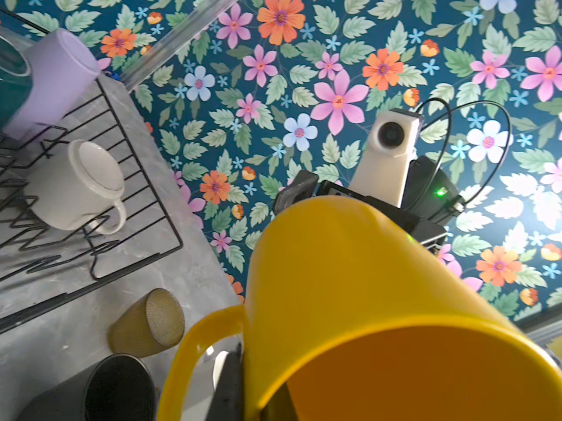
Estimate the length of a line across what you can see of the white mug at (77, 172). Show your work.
Actual size ≈ 10.6 cm
Edges: (71, 230), (81, 140)
Size in pixels = sqrt((81 - 71)^2 + (230 - 140)^2) = 91 px
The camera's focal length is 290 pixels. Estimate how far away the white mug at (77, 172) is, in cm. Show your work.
Depth = focal length * actual size / size in pixels = 290 * 10.6 / 91 = 33.8 cm
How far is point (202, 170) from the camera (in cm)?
83.1
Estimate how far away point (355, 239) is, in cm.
9.5
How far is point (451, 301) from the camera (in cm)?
6.7
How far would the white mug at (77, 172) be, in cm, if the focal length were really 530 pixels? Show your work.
Depth = focal length * actual size / size in pixels = 530 * 10.6 / 91 = 61.7 cm
